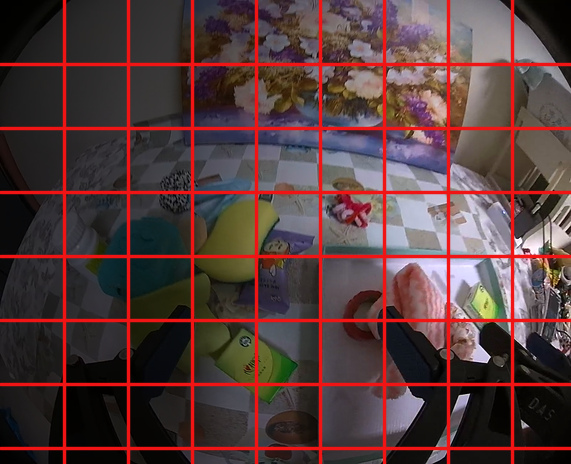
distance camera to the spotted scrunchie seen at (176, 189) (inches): 10.9
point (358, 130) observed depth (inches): 14.2
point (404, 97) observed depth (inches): 11.8
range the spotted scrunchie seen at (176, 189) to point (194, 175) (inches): 3.1
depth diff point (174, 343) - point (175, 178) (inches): -8.5
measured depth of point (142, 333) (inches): 5.2
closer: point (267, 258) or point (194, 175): point (267, 258)
